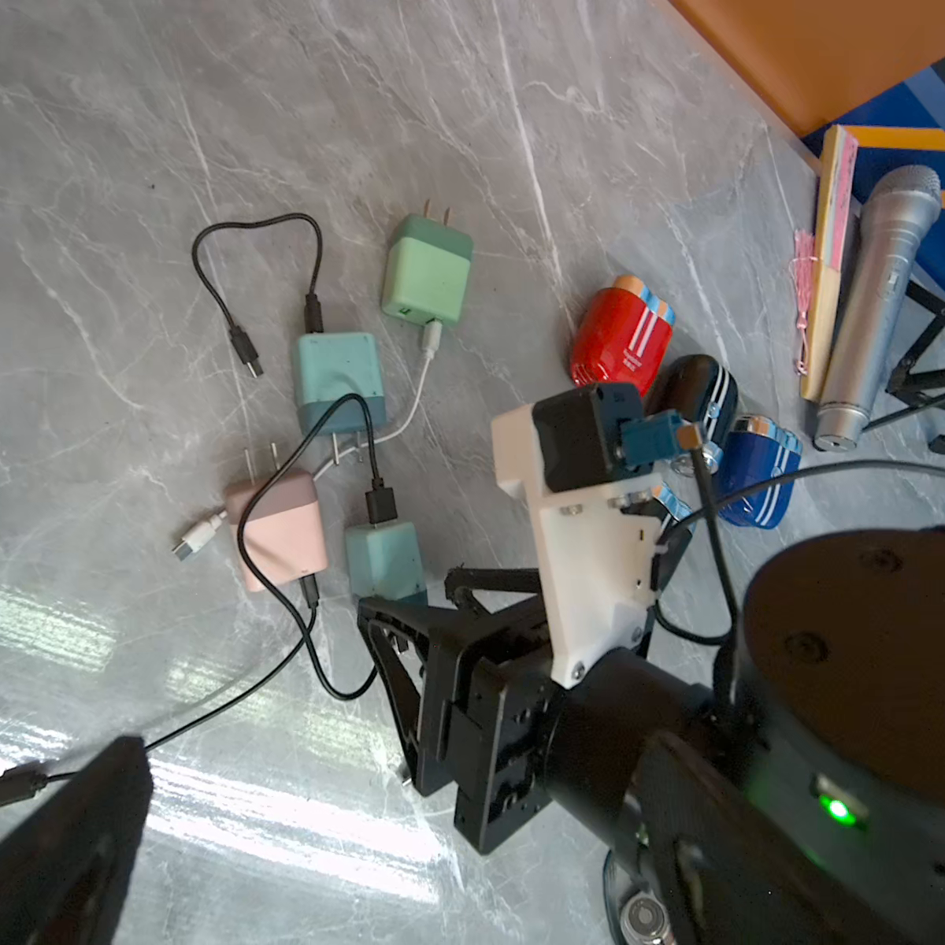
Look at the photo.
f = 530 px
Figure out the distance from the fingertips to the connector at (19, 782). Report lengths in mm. About 220 millimeters.
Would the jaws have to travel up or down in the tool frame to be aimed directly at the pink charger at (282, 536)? The gripper should go down.
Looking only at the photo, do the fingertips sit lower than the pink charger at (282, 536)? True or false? True.
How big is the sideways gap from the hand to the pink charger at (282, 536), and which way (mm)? Around 54 millimeters to the left.
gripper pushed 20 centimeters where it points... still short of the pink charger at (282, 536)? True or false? false
